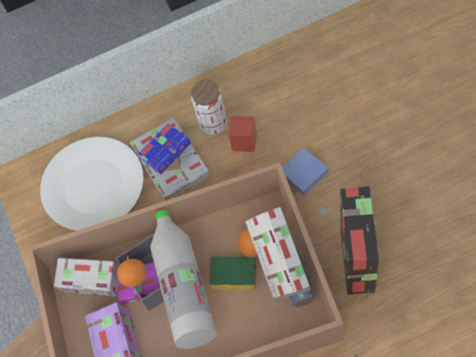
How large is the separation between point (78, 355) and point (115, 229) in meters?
0.292

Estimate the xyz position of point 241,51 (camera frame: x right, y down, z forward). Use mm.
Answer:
(9, -331, 2138)

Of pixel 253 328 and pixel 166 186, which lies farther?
pixel 166 186

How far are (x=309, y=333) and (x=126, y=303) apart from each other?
1.466 ft

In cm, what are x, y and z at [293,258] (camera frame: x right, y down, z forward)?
(11.7, 16.8, 172.3)

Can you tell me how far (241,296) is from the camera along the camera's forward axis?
6.069ft

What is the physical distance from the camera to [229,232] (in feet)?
6.311

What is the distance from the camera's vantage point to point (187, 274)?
1.715m

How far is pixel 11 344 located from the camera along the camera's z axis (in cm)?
186.3

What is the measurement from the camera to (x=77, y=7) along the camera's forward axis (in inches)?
126.89

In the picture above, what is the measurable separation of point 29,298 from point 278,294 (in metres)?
1.217

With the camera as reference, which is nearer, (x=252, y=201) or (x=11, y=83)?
(x=252, y=201)

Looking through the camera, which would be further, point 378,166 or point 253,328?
point 378,166

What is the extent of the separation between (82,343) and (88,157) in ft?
1.559

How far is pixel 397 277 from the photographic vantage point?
6.009 ft

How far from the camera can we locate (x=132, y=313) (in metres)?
1.861

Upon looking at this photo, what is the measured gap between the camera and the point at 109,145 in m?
2.051

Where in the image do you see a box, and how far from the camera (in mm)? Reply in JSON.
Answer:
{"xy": [86, 277], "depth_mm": 1808}
